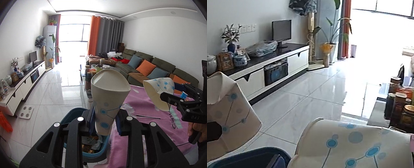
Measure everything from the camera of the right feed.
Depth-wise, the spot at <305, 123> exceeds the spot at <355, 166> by 1.64 m.
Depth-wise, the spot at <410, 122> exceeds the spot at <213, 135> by 0.74 m.
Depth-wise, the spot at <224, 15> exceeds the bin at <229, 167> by 1.49 m.
